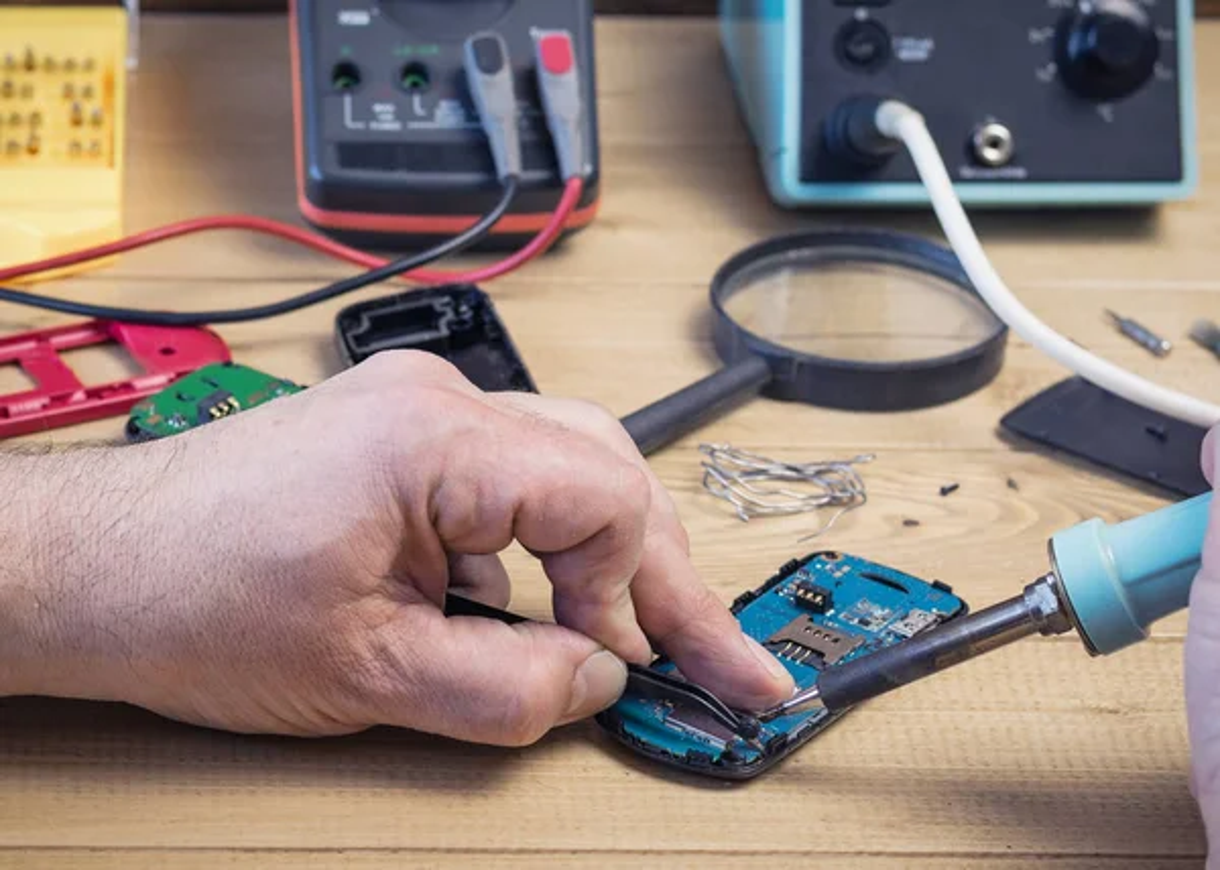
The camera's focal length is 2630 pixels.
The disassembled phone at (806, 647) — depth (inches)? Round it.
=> Approx. 27 in
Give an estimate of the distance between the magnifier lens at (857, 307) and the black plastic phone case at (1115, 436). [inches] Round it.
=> Approx. 4 in
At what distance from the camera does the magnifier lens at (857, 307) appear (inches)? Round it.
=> Approx. 33 in
